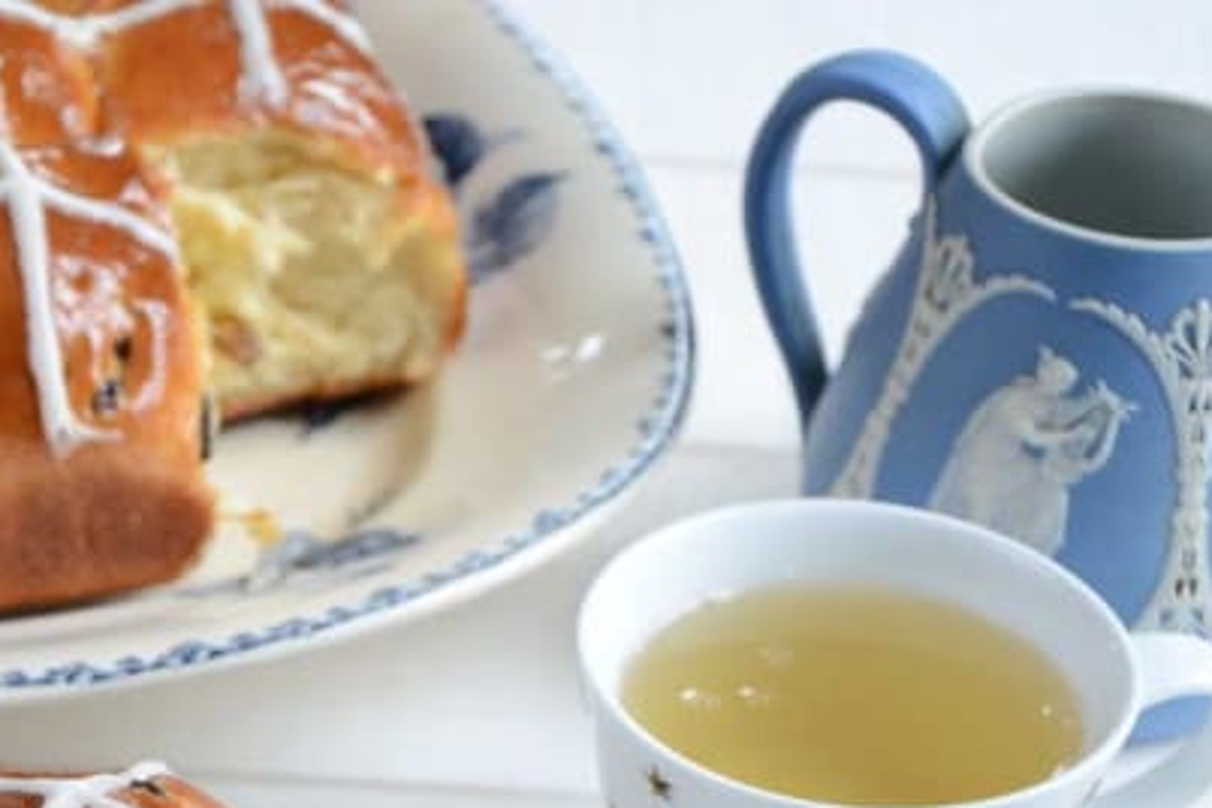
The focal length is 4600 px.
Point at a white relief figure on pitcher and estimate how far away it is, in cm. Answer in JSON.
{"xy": [1029, 453], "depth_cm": 82.3}
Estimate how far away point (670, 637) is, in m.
0.782
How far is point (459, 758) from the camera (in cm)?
85.8
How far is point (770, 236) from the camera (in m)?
0.883
